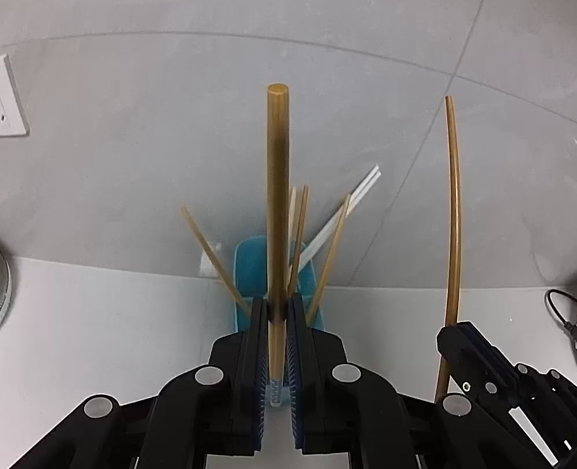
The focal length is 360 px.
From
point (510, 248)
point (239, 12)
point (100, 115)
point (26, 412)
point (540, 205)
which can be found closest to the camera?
point (239, 12)

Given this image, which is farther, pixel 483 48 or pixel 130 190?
pixel 130 190

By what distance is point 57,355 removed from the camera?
367mm

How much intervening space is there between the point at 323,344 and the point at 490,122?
0.961ft

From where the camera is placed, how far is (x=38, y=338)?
37.2 centimetres

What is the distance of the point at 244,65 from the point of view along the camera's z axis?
24.3cm

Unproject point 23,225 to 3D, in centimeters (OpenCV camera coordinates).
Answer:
(-34.6, -1.0, 37.2)

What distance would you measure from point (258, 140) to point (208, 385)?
253 mm

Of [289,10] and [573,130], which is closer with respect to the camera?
[289,10]

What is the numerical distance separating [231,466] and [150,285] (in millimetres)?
258

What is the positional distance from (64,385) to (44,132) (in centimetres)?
29.8

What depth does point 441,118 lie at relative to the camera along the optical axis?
284 millimetres

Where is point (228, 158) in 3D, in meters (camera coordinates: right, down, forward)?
(-0.055, -0.069, 0.316)

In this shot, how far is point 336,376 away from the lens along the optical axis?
3.12 inches

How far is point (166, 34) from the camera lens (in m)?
0.217

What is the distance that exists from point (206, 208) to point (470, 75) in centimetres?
28.7

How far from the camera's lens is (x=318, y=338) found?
0.099m

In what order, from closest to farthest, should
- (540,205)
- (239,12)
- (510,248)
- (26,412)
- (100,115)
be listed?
(239,12) → (100,115) → (26,412) → (540,205) → (510,248)

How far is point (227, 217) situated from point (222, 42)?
0.634 feet

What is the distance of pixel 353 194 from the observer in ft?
1.121

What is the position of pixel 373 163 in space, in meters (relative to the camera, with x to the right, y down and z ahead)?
(0.081, -0.067, 0.325)

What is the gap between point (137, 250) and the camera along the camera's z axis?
419 millimetres

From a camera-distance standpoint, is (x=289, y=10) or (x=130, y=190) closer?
(x=289, y=10)
